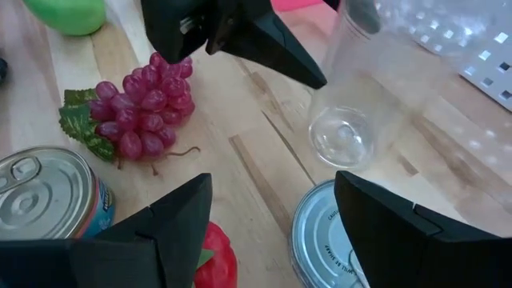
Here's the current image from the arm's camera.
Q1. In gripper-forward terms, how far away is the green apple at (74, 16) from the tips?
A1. About 8.6 inches.

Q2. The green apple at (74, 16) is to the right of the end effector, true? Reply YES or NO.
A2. NO.

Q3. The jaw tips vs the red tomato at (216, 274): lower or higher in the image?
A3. Higher.

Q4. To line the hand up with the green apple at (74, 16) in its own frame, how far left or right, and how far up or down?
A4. Left 8.3 inches, up 3.4 inches.

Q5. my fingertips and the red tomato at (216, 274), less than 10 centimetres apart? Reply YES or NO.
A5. YES.

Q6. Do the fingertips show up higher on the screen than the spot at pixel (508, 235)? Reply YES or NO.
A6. YES.

